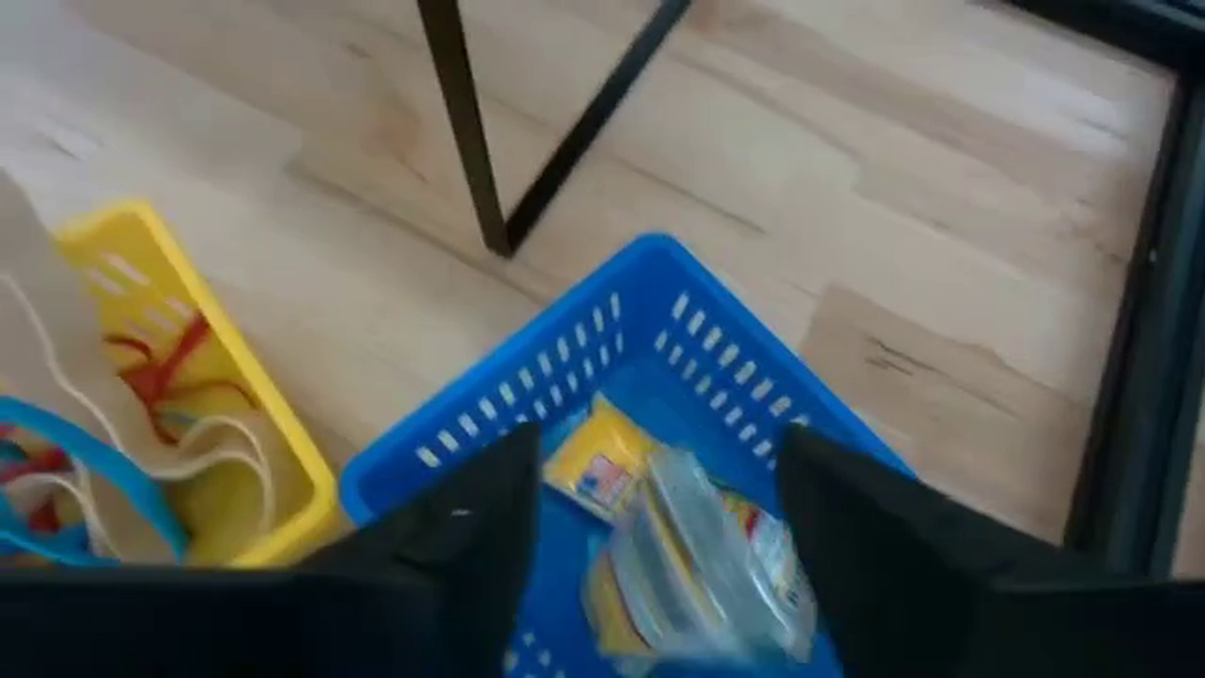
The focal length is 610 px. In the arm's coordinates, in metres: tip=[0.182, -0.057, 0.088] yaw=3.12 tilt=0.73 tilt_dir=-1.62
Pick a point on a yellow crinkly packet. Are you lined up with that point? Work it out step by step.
Yellow crinkly packet: pixel (605, 460)
Going straight down, the gripper lands at: (632, 497)
Error right in the image ≈ -0.008 m
Error up in the image ≈ 0.011 m
Image right, in the arm's axes = (cos(yaw), sin(yaw)) = (cos(3.12), sin(3.12)) = (-1.000, 0.022)
Image up, in the arm's axes = (-sin(yaw), cos(yaw)) = (-0.022, -1.000)
Move = error right · image right + error up · image up = -0.008 · (-1.000, 0.022) + 0.011 · (-0.022, -1.000) = (0.008, -0.011) m
Target = tip + move = (0.182, -0.057) + (0.008, -0.011) = (0.190, -0.068) m
Length of the move = √(0.008² + (-0.011)²) = 0.014 m
Lined up (within 0.02 m)? 0.014 < 0.02, so yes
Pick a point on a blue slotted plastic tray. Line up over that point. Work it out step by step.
Blue slotted plastic tray: pixel (648, 309)
Going straight down, the gripper lands at: (632, 497)
Error right in the image ≈ 0.006 m
Error up in the image ≈ 0.056 m
Image right, in the arm's axes = (cos(yaw), sin(yaw)) = (cos(3.12), sin(3.12)) = (-1.000, 0.022)
Image up, in the arm's axes = (-sin(yaw), cos(yaw)) = (-0.022, -1.000)
Move = error right · image right + error up · image up = 0.006 · (-1.000, 0.022) + 0.056 · (-0.022, -1.000) = (-0.007, -0.056) m
Target = tip + move = (0.182, -0.057) + (-0.007, -0.056) = (0.175, -0.113) m
Length of the move = √((-0.007)² + (-0.056)²) = 0.056 m
Lined up already (within 0.02 m)? 0.056 ≥ 0.02, so no
